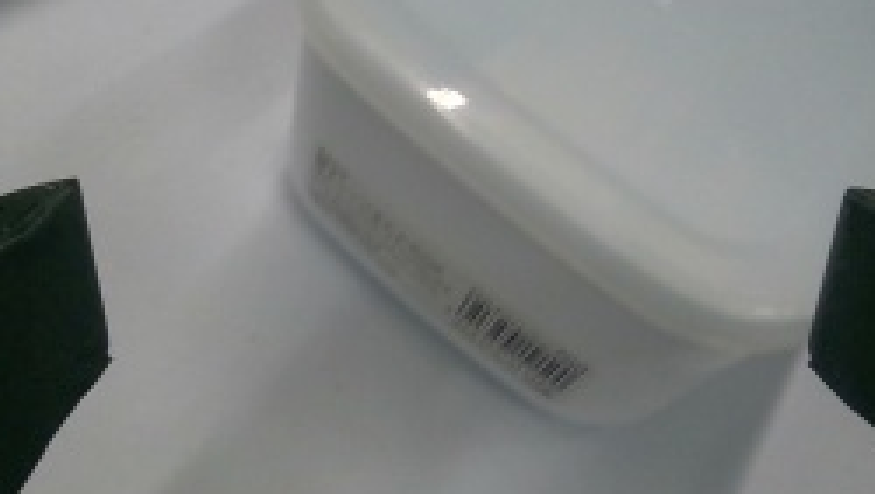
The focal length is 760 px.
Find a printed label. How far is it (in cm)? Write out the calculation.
Pixel: (463, 310)
Opposite edges: (312, 180), (566, 388)
Size in the image = sqrt((566 - 312)**2 + (388 - 180)**2) = 328 px
True size ~ 6.6 cm
Distance = focal length * true size / size in the image = 760 * 6.6 / 328 = 15.3 cm
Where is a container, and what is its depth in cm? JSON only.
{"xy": [621, 64], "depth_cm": 13.7}
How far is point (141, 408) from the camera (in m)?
0.146
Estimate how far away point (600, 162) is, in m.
0.121
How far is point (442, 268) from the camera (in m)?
0.146
